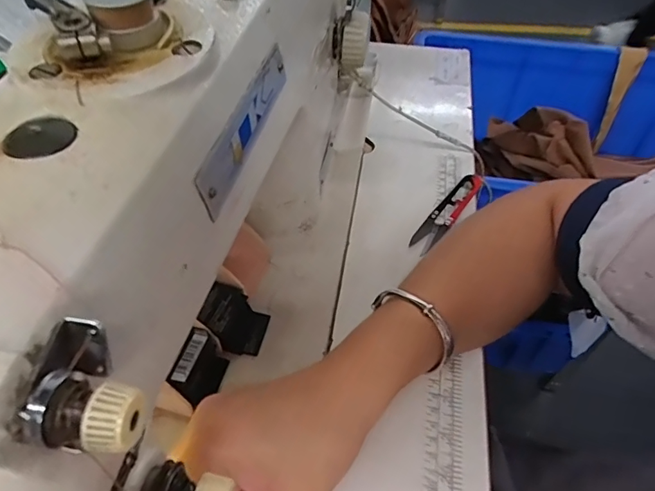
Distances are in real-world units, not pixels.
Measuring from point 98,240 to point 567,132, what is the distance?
25.06 inches

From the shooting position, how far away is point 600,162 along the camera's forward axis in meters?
0.701

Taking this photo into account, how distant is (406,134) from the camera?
49.0 centimetres

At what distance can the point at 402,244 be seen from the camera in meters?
0.414

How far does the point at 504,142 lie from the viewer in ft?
2.252

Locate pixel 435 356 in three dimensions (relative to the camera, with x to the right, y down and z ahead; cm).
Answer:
(6.7, 6.8, 29.4)

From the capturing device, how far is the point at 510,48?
780 mm

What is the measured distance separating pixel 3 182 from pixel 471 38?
0.763m

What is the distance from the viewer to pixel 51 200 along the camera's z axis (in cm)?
13.7

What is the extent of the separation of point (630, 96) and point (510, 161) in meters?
0.237

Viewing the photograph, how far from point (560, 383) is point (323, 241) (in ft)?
2.856

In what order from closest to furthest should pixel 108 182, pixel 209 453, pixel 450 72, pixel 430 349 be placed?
pixel 108 182
pixel 209 453
pixel 430 349
pixel 450 72

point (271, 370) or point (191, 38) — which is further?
point (271, 370)

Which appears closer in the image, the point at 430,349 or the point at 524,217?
the point at 430,349

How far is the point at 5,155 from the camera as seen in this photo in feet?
0.474

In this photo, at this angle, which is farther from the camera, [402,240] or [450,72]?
[450,72]

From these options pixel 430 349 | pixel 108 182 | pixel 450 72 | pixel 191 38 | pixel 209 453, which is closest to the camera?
pixel 108 182

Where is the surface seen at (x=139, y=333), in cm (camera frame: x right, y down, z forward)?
(-6.1, 2.9, 15.4)

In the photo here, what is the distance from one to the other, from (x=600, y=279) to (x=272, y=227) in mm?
245

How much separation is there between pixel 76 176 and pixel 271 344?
0.766ft

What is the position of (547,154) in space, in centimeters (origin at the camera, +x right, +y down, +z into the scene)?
(28.8, -11.9, 62.3)

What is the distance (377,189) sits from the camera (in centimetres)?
44.8

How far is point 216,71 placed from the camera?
0.634 feet
